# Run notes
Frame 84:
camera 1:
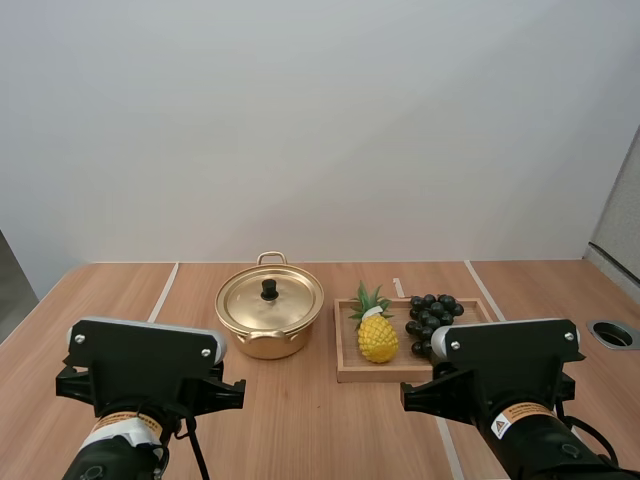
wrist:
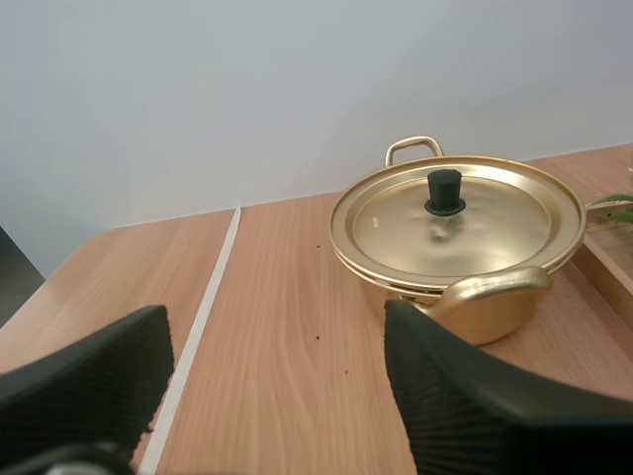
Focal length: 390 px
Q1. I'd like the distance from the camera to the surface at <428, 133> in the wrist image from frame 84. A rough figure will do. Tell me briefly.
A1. Close to 0.45 m.

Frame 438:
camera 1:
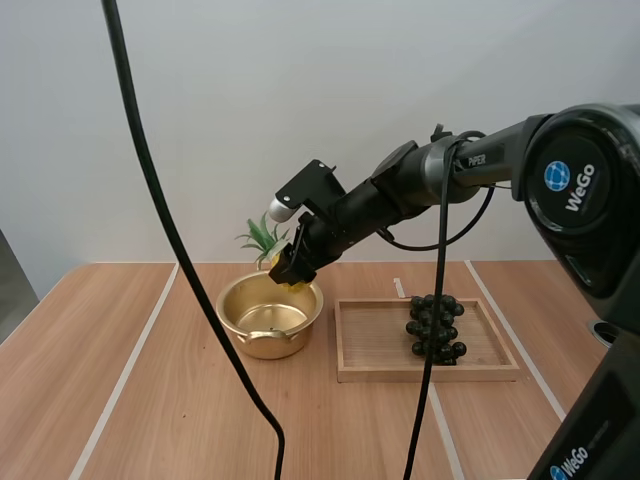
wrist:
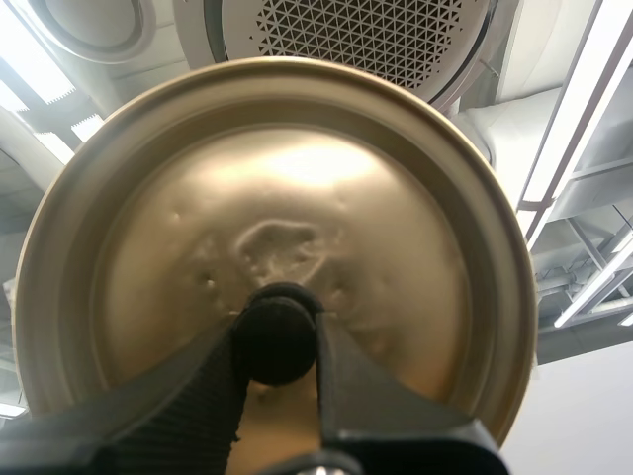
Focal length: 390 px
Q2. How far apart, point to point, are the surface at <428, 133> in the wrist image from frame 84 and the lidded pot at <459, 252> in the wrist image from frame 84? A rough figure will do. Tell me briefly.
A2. Estimated: 0.26 m.

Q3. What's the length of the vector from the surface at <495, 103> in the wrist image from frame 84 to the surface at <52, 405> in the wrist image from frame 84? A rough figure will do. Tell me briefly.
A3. About 0.47 m apart.

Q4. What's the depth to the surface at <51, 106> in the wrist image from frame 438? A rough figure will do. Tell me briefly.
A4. About 1.22 m.

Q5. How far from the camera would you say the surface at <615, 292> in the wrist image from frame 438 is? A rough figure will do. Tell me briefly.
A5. 5.60 m.

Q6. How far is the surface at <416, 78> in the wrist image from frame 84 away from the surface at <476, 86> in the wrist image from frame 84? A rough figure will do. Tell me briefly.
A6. 0.07 m or so.

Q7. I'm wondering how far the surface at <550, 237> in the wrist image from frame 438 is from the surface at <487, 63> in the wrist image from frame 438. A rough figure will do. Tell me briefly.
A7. Straight line: 3.78 m.

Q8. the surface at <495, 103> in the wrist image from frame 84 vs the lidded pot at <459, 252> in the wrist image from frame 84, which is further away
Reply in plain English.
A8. The surface at <495, 103> in the wrist image from frame 84, I'd say.

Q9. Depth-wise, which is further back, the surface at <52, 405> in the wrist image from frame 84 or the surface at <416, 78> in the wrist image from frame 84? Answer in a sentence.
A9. The surface at <416, 78> in the wrist image from frame 84 sits farther back.

